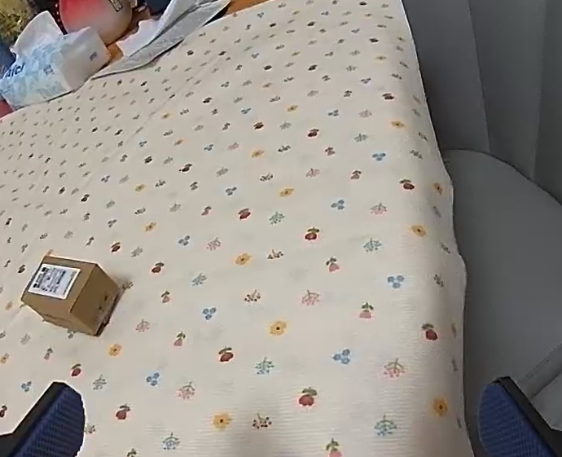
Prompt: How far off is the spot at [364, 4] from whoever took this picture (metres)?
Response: It's roughly 0.436 metres from the lens.

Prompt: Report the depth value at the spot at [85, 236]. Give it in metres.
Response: Roughly 0.321 metres.

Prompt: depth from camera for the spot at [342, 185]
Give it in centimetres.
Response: It's about 26.4 centimetres away.

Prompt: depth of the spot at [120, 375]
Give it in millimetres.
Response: Roughly 227 millimetres.

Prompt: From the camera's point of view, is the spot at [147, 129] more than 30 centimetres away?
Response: Yes

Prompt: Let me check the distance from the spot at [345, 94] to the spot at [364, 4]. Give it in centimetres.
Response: About 16.5 centimetres.

